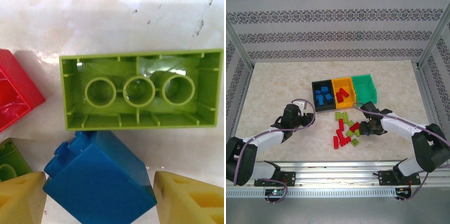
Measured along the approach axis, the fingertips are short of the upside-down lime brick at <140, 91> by 23 millimeters.
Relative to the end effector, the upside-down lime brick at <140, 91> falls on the right.
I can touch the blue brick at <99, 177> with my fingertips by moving 1 millimeter to the left, 12 millimeters up and 9 millimeters back.
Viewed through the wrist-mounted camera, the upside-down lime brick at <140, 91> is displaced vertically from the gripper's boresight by 38 millimeters up.
